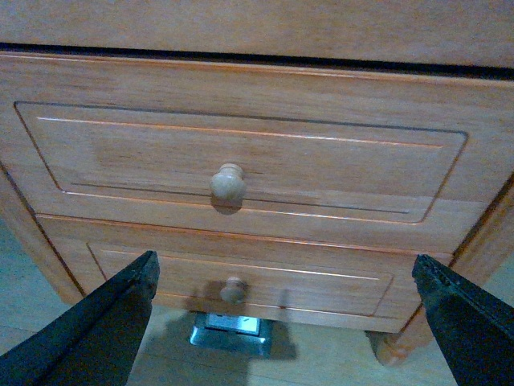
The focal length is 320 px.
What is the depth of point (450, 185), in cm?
21.5
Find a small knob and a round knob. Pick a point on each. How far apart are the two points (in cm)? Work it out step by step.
Small knob: at (234, 288), depth ≈ 30.8 cm
Round knob: at (229, 183), depth ≈ 21.1 cm
Difference in the image plane ≈ 9.6 cm
Depth difference = 30.8 − 21.1 = 9.7 cm
Total distance = √(difference in the image plane² + depth difference²) = √(9.6² + 9.7²) = 13.6 cm
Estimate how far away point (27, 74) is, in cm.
19.6
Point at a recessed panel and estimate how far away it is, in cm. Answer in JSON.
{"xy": [337, 161], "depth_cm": 21.2}
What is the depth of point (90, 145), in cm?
22.7
